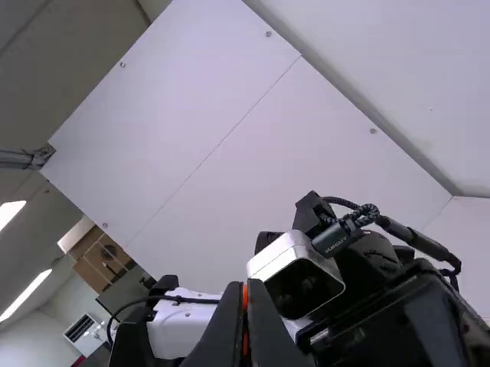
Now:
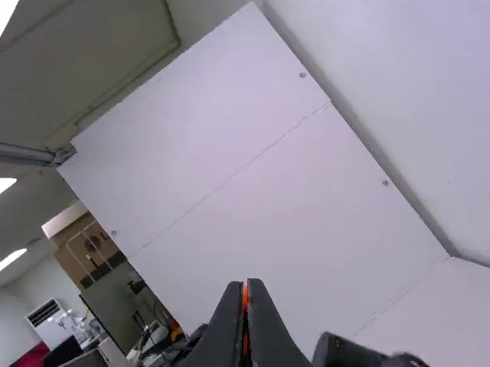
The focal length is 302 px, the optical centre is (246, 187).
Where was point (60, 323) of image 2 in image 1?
[96, 336]
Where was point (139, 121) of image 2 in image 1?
[111, 110]
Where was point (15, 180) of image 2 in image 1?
[25, 202]
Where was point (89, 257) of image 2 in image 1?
[104, 264]
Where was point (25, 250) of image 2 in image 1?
[51, 270]
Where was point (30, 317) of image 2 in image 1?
[67, 334]
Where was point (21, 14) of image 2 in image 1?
out of view
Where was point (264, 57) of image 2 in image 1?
[225, 22]
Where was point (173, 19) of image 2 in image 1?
[147, 16]
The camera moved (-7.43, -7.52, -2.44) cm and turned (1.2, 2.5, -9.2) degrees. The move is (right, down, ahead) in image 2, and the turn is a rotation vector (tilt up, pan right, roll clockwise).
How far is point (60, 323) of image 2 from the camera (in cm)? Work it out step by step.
Match in image 1: (96, 336)
Lens distortion: small
Corrected for the turn = (96, 336) rotated by (-1.2, -2.5, 9.2) degrees = (54, 320)
Parallax in x = 54 - 60 = -6 px, too small to triangulate
Depth by eye ≈ 516.2 cm
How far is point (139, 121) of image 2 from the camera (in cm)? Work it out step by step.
Match in image 1: (111, 110)
Lens distortion: small
Corrected for the turn = (111, 110) rotated by (-1.2, -2.5, 9.2) degrees = (110, 93)
Parallax in x = 110 - 139 = -29 px
Pixels from centre = 110 - 246 = -136 px
Depth = (focal length * move right - pixels from centre * move ahead) / parallax = (302 * (-7.43) - (-136) * (-2.44)) / (-29) = (-2243.86 - 331.84) / (-29) = -2575.7 / (-29) = 88.8 cm
